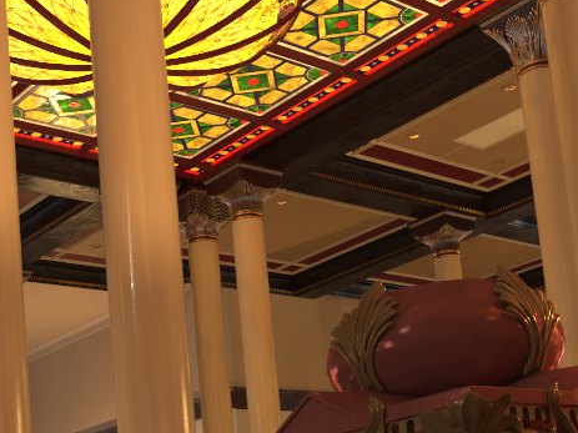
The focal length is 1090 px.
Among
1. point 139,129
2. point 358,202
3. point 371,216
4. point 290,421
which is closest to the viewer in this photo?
point 290,421

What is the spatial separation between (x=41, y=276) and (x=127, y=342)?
36.3 feet

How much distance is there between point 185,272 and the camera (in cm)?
1628

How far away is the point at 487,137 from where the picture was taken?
13.1 m

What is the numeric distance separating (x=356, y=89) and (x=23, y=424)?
758 centimetres

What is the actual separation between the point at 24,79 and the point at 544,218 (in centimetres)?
462

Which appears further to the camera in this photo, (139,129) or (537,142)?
(537,142)

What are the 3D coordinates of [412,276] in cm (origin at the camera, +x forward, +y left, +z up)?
(1832, -209, -100)

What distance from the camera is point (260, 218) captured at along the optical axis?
40.2ft

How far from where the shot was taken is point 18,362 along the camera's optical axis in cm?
435

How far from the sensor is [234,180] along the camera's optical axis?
1214cm

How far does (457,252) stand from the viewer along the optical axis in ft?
47.4

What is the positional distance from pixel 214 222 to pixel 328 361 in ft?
37.9

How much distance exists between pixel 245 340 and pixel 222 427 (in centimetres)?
108

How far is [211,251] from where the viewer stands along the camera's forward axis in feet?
41.8

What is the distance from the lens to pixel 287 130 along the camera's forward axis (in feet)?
39.7

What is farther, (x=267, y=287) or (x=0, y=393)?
(x=267, y=287)

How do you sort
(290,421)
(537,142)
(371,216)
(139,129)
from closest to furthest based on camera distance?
(290,421) < (139,129) < (537,142) < (371,216)

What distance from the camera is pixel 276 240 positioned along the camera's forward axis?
15.8 meters

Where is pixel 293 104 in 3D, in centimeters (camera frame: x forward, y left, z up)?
(1153, -4, 112)

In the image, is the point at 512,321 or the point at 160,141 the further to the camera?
the point at 160,141

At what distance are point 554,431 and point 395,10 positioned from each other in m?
9.24

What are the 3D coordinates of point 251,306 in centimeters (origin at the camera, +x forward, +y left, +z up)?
(1184, 39, -97)
